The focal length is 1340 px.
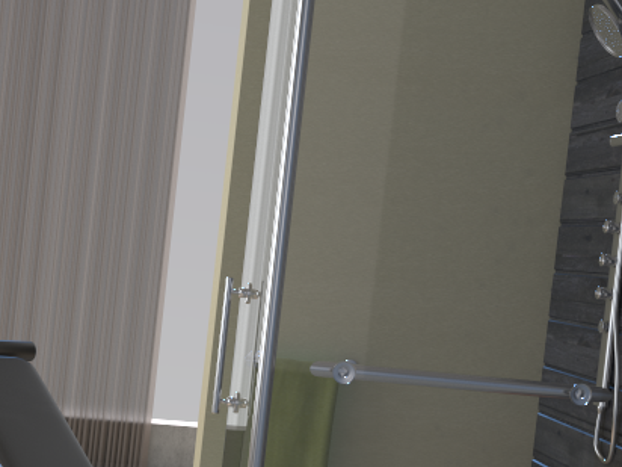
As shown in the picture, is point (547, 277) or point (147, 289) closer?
point (547, 277)

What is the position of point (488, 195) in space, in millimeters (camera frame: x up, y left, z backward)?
(75, -352, -2648)

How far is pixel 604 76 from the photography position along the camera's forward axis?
8.80 feet

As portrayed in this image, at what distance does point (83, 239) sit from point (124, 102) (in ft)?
2.42

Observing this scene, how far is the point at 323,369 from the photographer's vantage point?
260cm

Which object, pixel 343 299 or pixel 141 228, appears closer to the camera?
pixel 343 299

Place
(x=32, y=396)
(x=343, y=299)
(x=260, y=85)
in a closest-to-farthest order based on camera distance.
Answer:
(x=343, y=299)
(x=260, y=85)
(x=32, y=396)

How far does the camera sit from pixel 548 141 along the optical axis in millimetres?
2667

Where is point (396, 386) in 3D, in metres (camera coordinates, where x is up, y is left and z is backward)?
(-0.30, -0.17, -2.62)

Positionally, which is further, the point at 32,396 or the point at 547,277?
the point at 32,396

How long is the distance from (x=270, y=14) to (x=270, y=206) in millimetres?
617

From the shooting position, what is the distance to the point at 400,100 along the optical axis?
2622 mm

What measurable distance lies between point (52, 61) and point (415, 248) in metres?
4.70

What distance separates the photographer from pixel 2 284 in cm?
696

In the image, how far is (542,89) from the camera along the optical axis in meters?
2.66

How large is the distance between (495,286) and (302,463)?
0.52 m

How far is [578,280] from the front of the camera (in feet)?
8.77

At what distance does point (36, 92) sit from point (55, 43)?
269mm

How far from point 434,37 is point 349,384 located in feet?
2.29

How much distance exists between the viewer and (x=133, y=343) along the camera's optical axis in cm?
705

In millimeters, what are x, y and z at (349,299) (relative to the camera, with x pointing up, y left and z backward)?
(-129, -75, -2607)

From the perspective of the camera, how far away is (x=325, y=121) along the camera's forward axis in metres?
2.60

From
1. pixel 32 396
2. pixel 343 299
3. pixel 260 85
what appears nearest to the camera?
pixel 343 299
